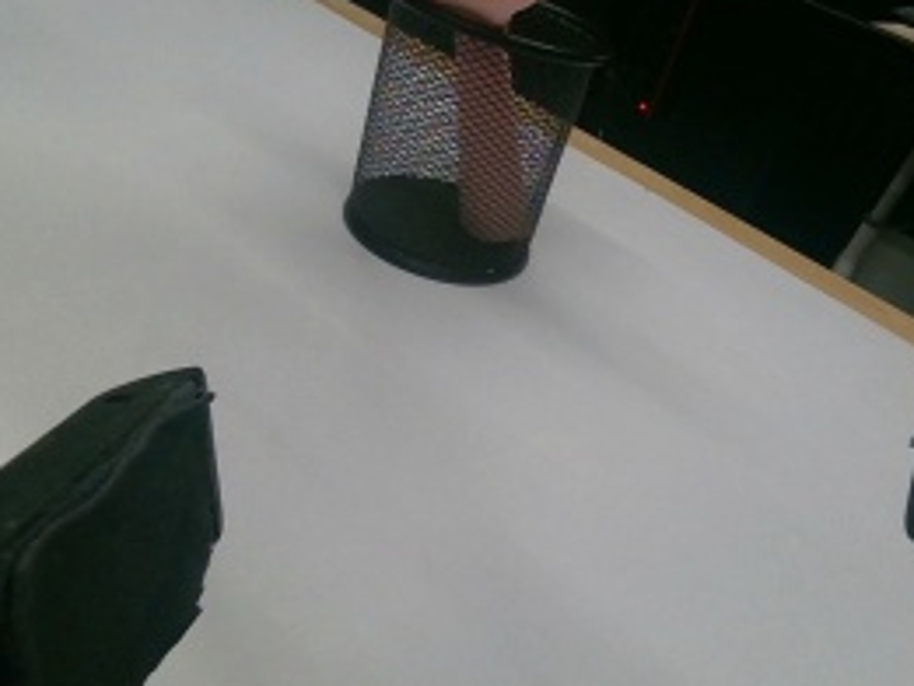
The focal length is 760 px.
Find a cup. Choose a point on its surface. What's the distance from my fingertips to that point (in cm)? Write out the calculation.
Where the fingertips would meet: at (559, 404), depth ≈ 11.2 cm
Cup: at (481, 85), depth ≈ 26.4 cm
Ahead = object depth - fingertip depth = 26.4 - 11.2 = 15.2 cm
Right of the fingertips ≈ -1.5 cm
Down from the fingertips ≈ -10.0 cm
Distance = sqrt(ahead^2 + right^2 + down^2) = sqrt(15.2^2 + (-1.5)^2 + (-10.0)^2) = 18.3 cm
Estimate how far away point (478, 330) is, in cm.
28.5
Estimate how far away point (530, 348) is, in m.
0.288
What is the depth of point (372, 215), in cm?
30.5
